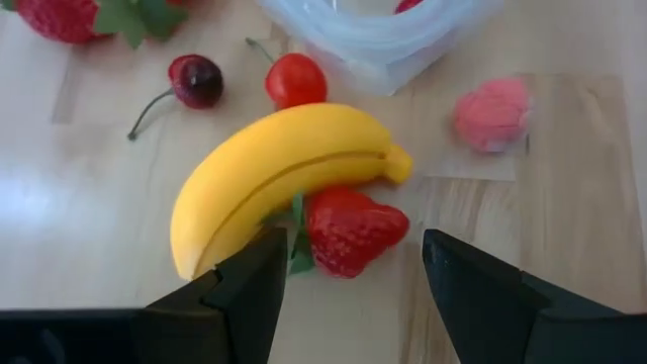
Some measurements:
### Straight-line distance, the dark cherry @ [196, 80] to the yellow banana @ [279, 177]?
6.3 cm or so.

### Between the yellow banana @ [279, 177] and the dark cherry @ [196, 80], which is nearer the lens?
The yellow banana, by the look of it.

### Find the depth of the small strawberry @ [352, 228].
Somewhere near 11.1 cm.

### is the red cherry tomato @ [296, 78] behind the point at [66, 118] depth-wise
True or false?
False

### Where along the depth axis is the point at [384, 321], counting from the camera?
12.4 cm or so.

